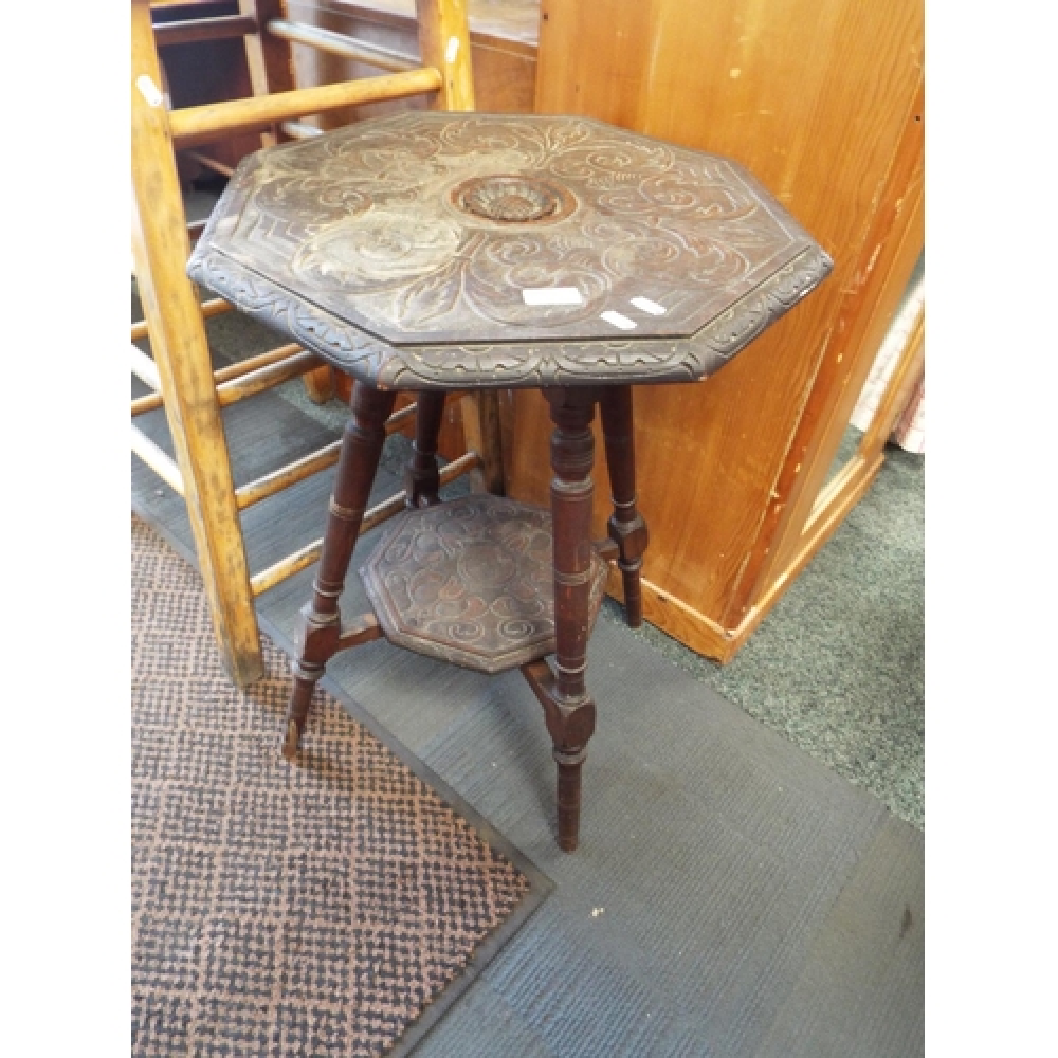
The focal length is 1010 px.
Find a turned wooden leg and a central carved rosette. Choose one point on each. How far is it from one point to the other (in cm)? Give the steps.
Turned wooden leg: at (572, 597), depth: about 91.7 cm
Central carved rosette: at (511, 199), depth: about 86.2 cm
Offset in the image plane: about 34.8 cm
Depth offset = 91.7 - 86.2 = 5.5 cm
Total distance = sqrt(offset in the image plane^2 + depth offset^2) = sqrt(34.8^2 + 5.5^2) = 35.2 cm
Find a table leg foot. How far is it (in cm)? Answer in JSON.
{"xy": [568, 798], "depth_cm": 104.1}
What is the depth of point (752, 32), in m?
0.923
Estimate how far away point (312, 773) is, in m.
1.138
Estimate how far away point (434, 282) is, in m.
0.755
